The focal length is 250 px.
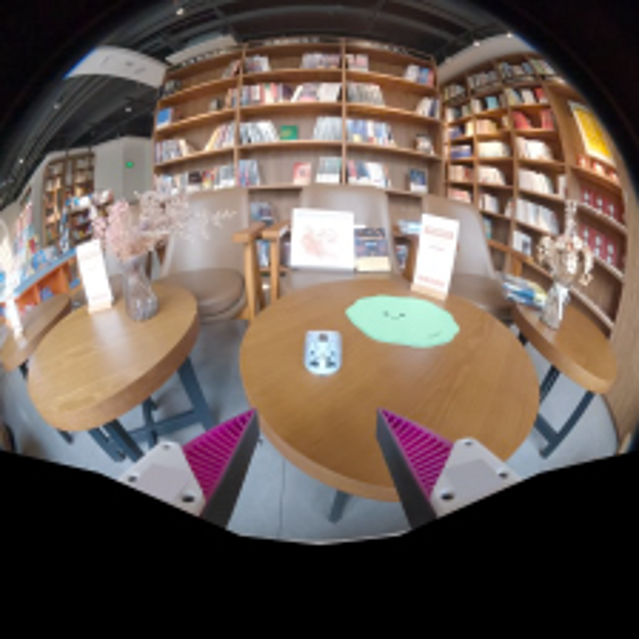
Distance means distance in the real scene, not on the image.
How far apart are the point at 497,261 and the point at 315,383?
3243 millimetres

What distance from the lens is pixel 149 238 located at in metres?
0.41

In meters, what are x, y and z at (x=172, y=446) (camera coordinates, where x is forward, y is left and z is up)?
(0.090, 0.069, -0.060)

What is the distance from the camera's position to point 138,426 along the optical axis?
73.8 cm

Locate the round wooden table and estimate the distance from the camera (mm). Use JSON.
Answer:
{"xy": [349, 429], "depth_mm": 280}

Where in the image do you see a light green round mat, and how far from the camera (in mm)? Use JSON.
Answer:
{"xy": [403, 323], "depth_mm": 499}

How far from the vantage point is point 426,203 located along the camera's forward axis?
1151 mm

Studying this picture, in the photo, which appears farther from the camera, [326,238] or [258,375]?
[326,238]

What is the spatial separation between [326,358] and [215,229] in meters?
1.05

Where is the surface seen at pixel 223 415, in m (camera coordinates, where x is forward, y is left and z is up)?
(0.916, 0.392, -0.395)

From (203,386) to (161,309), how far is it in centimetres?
63.8

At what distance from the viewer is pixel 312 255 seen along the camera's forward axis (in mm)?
1102

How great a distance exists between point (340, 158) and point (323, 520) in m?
2.25

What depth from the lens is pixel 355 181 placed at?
182.1cm

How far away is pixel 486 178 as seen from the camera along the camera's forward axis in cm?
222.0

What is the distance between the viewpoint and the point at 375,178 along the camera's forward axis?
1818 mm

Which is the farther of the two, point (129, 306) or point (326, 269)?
point (326, 269)

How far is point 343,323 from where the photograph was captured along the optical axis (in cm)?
50.0

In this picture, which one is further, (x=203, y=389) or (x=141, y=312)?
(x=203, y=389)

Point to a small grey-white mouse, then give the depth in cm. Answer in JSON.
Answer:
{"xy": [323, 355], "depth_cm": 38.5}
